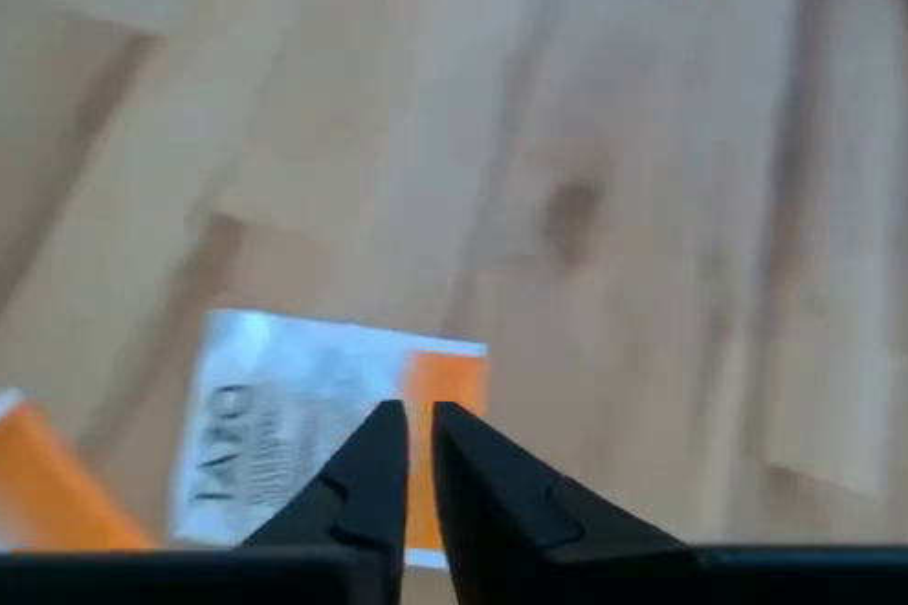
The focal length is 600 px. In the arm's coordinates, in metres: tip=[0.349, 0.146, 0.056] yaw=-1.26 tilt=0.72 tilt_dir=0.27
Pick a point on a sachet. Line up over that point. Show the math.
Sachet: pixel (307, 440)
Going straight down, the gripper lands at: (398, 467)
Offset right in the image ~ -0.025 m
Offset up in the image ~ 0.006 m
Image right, in the arm's axes = (cos(yaw), sin(yaw)) = (cos(-1.26), sin(-1.26)) = (0.306, -0.952)
Image up, in the arm's axes = (-sin(yaw), cos(yaw)) = (0.952, 0.306)
Move = offset right * image right + offset up * image up = -0.025 * (0.306, -0.952) + 0.006 * (0.952, 0.306) = (-0.002, 0.026) m
Target = tip + move = (0.349, 0.146) + (-0.002, 0.026) = (0.347, 0.172) m
Length of the move = sqrt((-0.002)**2 + 0.026**2) = 0.026 m
Lined up before the move (within 0.02 m)? 0.026 >= 0.02, so no
